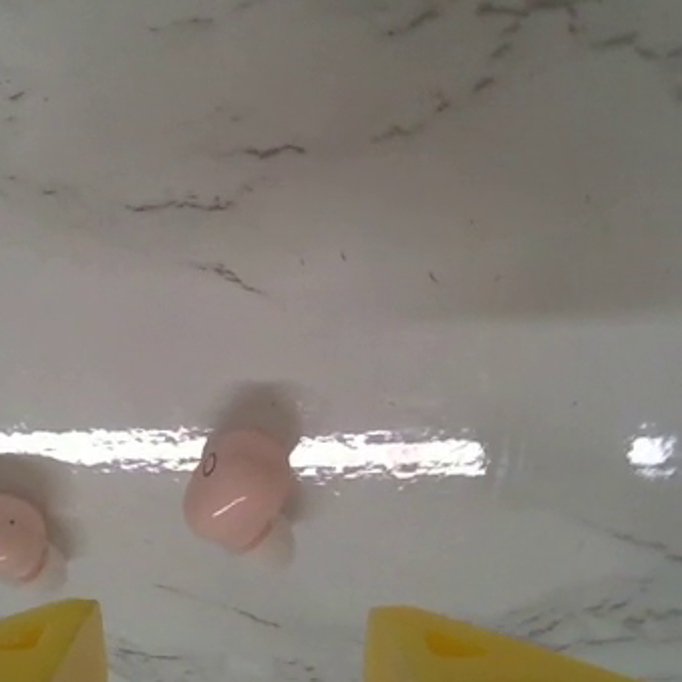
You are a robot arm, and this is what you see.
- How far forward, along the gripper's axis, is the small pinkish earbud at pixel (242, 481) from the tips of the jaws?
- Looks like 4 centimeters.
